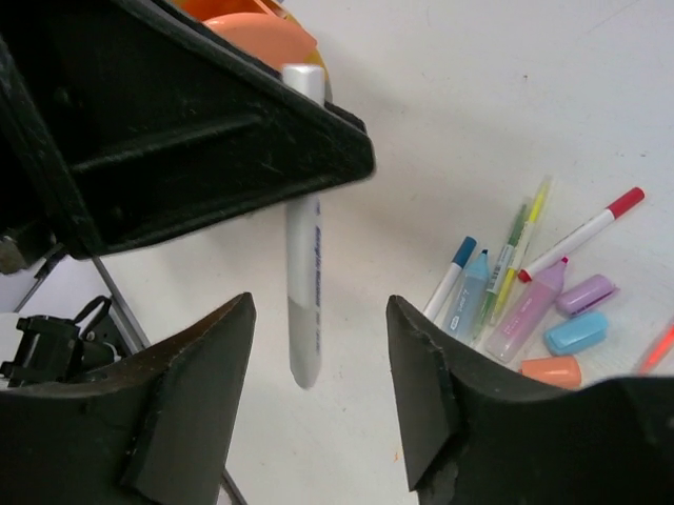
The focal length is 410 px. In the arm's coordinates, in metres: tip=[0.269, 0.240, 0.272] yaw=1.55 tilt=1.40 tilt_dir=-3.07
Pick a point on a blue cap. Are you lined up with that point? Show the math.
Blue cap: at (461, 257)
Where the gripper would land if lowered vertically: (465, 406)
Offset right in the image ≈ 0.016 m
Offset up in the image ≈ 0.133 m
Image right, in the arm's axes = (cos(yaw), sin(yaw)) = (cos(1.55), sin(1.55)) = (0.021, 1.000)
Image up, in the arm's axes = (-sin(yaw), cos(yaw)) = (-1.000, 0.021)
Move = offset right × image right + offset up × image up = 0.016 × (0.021, 1.000) + 0.133 × (-1.000, 0.021) = (-0.133, 0.019) m
New position = tip + move = (0.269, 0.240) + (-0.133, 0.019) = (0.136, 0.259) m
Distance to move = √((-0.133)² + 0.019²) = 0.134 m
Lined up (within 0.02 m)? 0.134 ≥ 0.02, so no
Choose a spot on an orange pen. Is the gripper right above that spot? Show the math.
Orange pen: at (656, 355)
Where the gripper would land if lowered vertically: (465, 406)
Offset right in the image ≈ 0.142 m
Offset up in the image ≈ 0.026 m
Image right, in the arm's axes = (cos(yaw), sin(yaw)) = (cos(1.55), sin(1.55)) = (0.021, 1.000)
Image up, in the arm's axes = (-sin(yaw), cos(yaw)) = (-1.000, 0.021)
Move = offset right × image right + offset up × image up = 0.142 × (0.021, 1.000) + 0.026 × (-1.000, 0.021) = (-0.023, 0.143) m
New position = tip + move = (0.269, 0.240) + (-0.023, 0.143) = (0.246, 0.383) m
Distance to move = √((-0.023)² + 0.143²) = 0.145 m
Lined up (within 0.02 m)? 0.145 ≥ 0.02, so no
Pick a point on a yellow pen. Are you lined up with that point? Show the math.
Yellow pen: at (539, 202)
Where the gripper would land if lowered vertically: (465, 406)
Offset right in the image ≈ 0.094 m
Offset up in the image ≈ 0.174 m
Image right, in the arm's axes = (cos(yaw), sin(yaw)) = (cos(1.55), sin(1.55)) = (0.021, 1.000)
Image up, in the arm's axes = (-sin(yaw), cos(yaw)) = (-1.000, 0.021)
Move = offset right × image right + offset up × image up = 0.094 × (0.021, 1.000) + 0.174 × (-1.000, 0.021) = (-0.172, 0.098) m
New position = tip + move = (0.269, 0.240) + (-0.172, 0.098) = (0.097, 0.338) m
Distance to move = √((-0.172)² + 0.098²) = 0.198 m
Lined up (within 0.02 m)? 0.198 ≥ 0.02, so no
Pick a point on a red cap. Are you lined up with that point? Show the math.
Red cap: at (635, 195)
Where the gripper would land if lowered vertically: (465, 406)
Offset right in the image ≈ 0.166 m
Offset up in the image ≈ 0.157 m
Image right, in the arm's axes = (cos(yaw), sin(yaw)) = (cos(1.55), sin(1.55)) = (0.021, 1.000)
Image up, in the arm's axes = (-sin(yaw), cos(yaw)) = (-1.000, 0.021)
Move = offset right × image right + offset up × image up = 0.166 × (0.021, 1.000) + 0.157 × (-1.000, 0.021) = (-0.154, 0.169) m
New position = tip + move = (0.269, 0.240) + (-0.154, 0.169) = (0.115, 0.409) m
Distance to move = √((-0.154)² + 0.169²) = 0.229 m
Lined up (within 0.02 m)? 0.229 ≥ 0.02, so no
